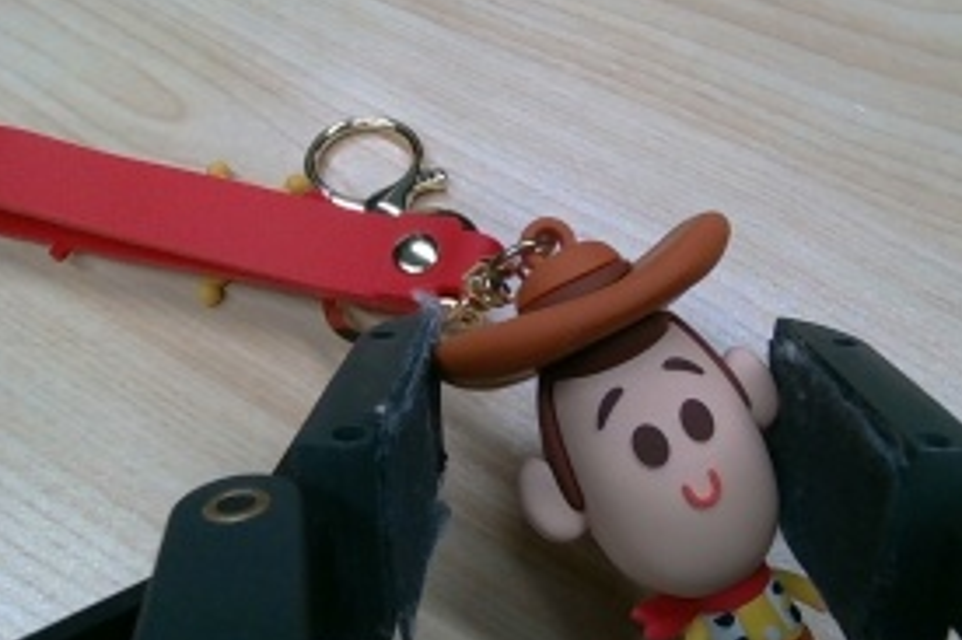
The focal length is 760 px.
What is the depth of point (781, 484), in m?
0.096
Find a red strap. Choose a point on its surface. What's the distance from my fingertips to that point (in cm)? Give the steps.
Where the fingertips would meet: pixel (600, 407), depth ~ 11.2 cm
Red strap: pixel (19, 183), depth ~ 13.6 cm
Ahead = object depth - fingertip depth = 13.6 - 11.2 = 2.4 cm
Right of the fingertips ~ -10.3 cm
Down from the fingertips ~ -3.9 cm
Total distance = sqrt(ahead**2 + right**2 + down**2) = sqrt(2.4**2 + (-10.3)**2 + (-3.9)**2) = 11.3 cm
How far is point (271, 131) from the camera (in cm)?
15.5
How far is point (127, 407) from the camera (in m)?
0.131
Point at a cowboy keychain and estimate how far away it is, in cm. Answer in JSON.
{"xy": [648, 477], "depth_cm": 8.6}
